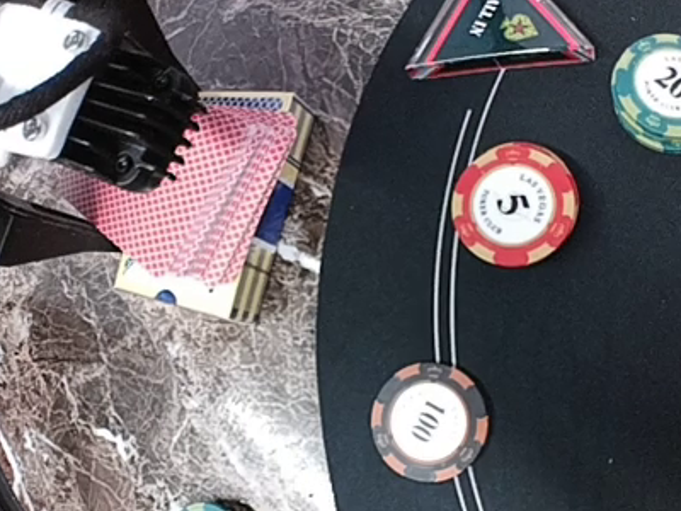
Where along the depth axis is pixel (637, 271), counting from the camera? In millimetres, please. Number only. -> 170
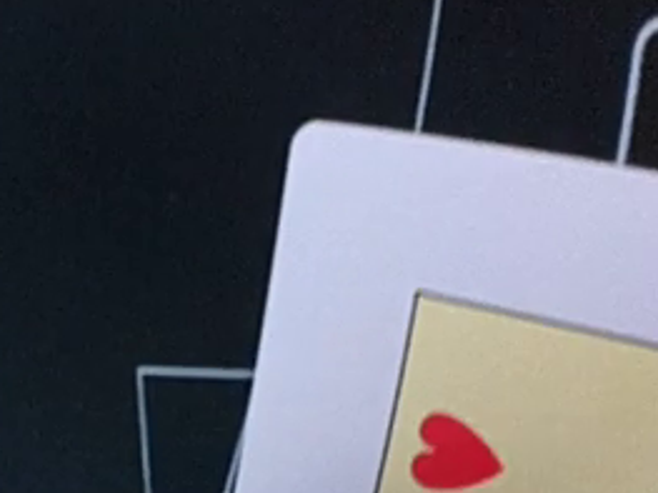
Where along the depth axis is pixel (183, 431), counting from the camera? In millimetres, please. Number only. -> 99
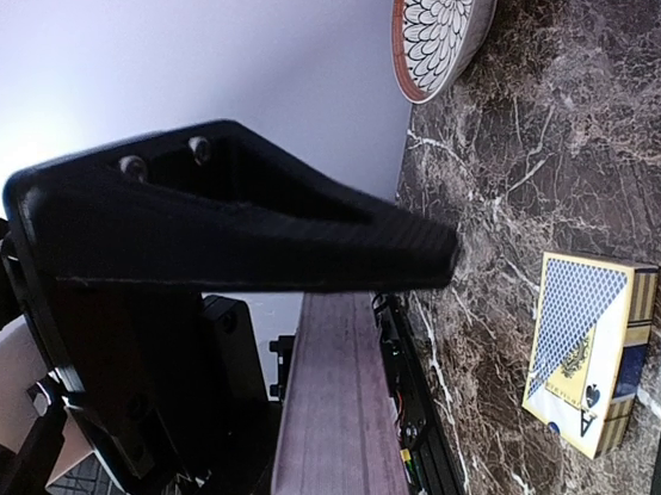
Where along the depth axis is pixel (393, 317), counting from the camera? In millimetres, please. Number only. -> 496
